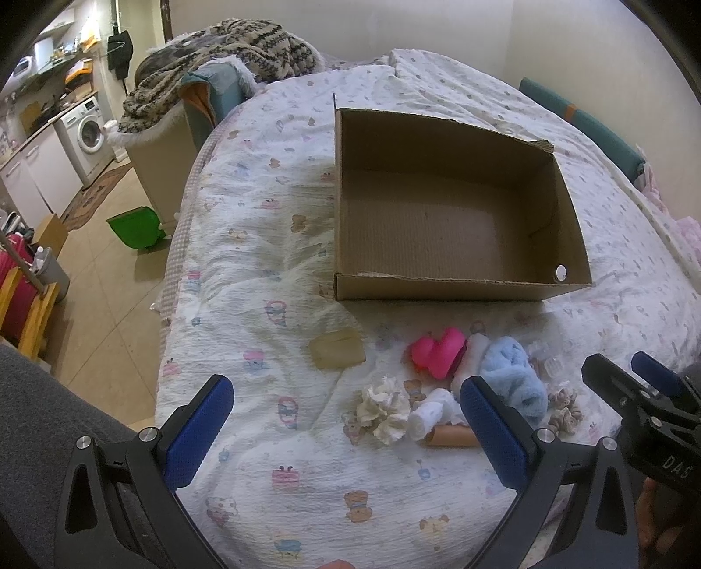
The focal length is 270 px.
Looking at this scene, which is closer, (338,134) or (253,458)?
(253,458)

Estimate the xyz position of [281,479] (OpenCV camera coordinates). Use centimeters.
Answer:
(-5.2, 14.2, 17.2)

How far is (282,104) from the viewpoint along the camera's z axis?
18.92 inches

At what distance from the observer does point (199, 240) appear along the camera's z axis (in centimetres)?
30.0

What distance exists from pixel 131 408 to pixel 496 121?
1.57 meters

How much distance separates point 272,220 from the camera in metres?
0.33

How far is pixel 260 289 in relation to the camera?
266 mm

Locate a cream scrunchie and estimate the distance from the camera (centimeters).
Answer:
(386, 409), 19.4 centimeters

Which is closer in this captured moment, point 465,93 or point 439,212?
point 439,212

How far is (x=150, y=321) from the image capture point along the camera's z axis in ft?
2.59

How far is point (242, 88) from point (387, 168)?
0.51 metres

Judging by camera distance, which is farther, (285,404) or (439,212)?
(439,212)

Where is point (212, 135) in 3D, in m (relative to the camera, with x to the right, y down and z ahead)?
(-0.260, -0.316, 0.406)

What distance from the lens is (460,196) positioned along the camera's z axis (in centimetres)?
32.4

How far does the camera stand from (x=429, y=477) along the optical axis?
17.5 centimetres

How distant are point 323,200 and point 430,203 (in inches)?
5.63

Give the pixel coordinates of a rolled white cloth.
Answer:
(432, 413)

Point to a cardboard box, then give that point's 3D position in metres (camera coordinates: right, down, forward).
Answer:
[442,287], at (0.080, -0.009, 0.217)

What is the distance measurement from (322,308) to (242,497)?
18.9cm

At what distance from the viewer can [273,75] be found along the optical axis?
56.3 cm
